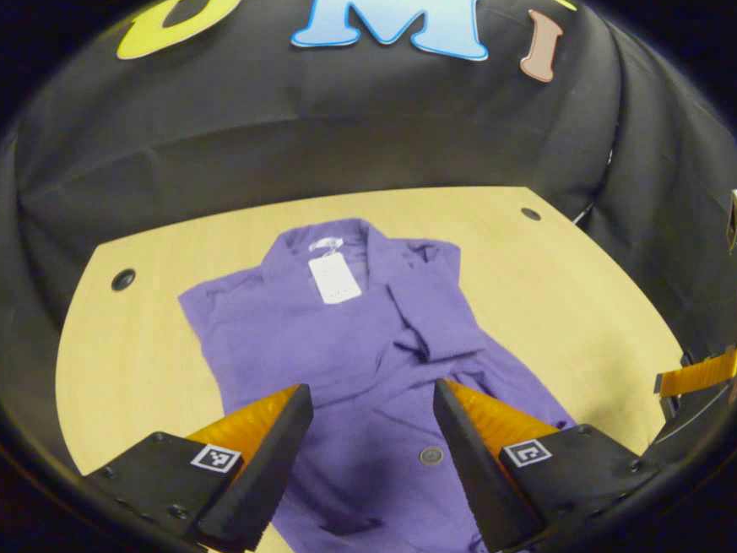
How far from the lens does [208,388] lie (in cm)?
24.6

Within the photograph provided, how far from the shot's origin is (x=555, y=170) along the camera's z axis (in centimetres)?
63.5

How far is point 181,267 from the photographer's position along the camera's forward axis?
1.271 ft

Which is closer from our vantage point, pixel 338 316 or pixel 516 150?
pixel 338 316

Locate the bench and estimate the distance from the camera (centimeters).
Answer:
(571, 303), 36.7 centimeters

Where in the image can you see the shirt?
(352, 345)

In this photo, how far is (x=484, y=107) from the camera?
0.46 m

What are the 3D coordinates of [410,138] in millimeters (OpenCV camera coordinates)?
(91, -336, 508)

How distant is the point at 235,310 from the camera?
29.8 cm

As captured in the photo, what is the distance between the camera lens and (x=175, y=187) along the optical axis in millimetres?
436

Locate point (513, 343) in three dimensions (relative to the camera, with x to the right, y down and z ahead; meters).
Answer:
(0.194, 0.101, 0.315)

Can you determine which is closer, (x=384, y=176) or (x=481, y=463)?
(x=481, y=463)

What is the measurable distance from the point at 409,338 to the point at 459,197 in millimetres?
461

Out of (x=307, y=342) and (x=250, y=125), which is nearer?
(x=307, y=342)

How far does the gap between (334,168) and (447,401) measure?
535mm

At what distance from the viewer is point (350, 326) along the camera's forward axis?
29.9 centimetres

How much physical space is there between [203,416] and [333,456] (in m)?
0.15

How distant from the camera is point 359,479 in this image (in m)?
0.18

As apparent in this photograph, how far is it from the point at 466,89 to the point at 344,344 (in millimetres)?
610
